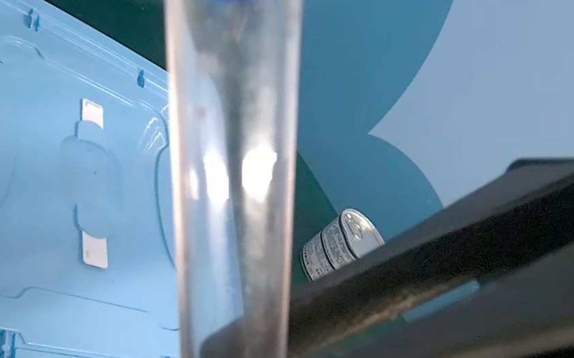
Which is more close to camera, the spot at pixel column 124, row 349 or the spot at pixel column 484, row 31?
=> the spot at pixel column 124, row 349
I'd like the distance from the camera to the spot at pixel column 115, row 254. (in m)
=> around 0.324m
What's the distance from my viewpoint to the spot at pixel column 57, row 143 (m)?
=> around 0.353m
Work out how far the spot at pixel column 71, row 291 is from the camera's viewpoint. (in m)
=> around 0.280m
